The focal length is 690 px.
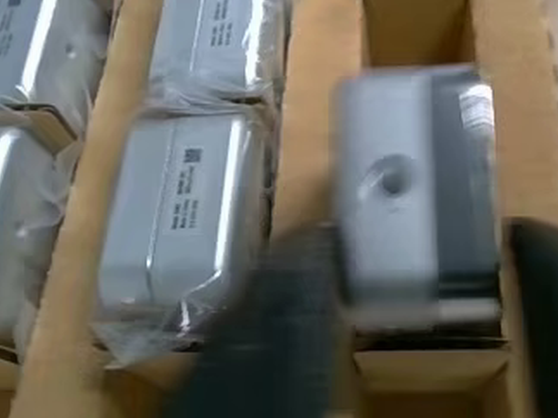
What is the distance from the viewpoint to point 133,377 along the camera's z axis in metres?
0.129

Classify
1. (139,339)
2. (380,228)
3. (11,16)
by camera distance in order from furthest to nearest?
(11,16), (139,339), (380,228)

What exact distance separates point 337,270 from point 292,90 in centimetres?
6.1

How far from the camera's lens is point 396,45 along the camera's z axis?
0.579 ft

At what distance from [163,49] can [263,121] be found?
0.027 m

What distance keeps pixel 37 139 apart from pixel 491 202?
0.094 metres

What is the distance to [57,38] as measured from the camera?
0.153 meters

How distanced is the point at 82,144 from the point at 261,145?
0.040m

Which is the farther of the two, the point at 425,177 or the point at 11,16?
the point at 11,16

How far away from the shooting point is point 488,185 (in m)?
0.094

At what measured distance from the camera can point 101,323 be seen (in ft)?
0.395

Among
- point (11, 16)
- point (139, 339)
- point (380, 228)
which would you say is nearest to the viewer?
point (380, 228)

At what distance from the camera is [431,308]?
0.093 metres

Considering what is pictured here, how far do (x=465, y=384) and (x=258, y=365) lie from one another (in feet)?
0.237

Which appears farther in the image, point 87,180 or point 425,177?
point 87,180

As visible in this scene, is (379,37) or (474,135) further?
(379,37)

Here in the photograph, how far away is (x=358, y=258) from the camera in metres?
0.094

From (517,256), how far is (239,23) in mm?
80

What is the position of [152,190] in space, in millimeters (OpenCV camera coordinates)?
(-22, -3, 126)

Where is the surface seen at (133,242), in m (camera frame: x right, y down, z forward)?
(-0.025, 0.006, 0.121)

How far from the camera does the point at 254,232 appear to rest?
0.418 feet

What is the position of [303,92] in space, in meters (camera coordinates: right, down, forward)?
(0.005, -0.025, 0.144)

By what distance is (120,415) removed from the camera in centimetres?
12.5
